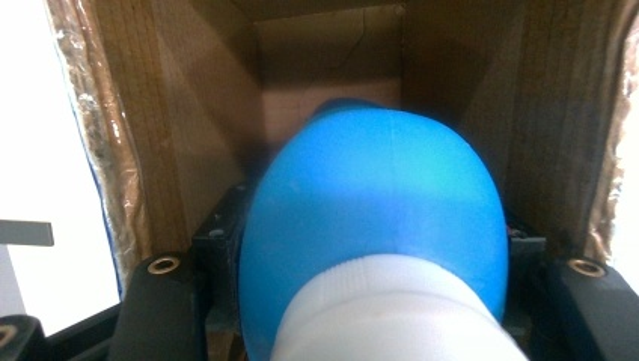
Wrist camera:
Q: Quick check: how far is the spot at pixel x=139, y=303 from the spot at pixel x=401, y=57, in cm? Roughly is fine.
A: 20 cm.
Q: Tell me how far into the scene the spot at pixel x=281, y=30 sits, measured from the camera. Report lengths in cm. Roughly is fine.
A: 21 cm.
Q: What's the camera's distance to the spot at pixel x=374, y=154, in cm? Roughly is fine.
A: 7 cm.
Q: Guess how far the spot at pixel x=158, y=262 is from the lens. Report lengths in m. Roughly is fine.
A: 0.07 m.
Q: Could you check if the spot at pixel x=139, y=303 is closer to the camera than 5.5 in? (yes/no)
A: Yes.
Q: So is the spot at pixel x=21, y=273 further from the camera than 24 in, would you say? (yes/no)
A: No.
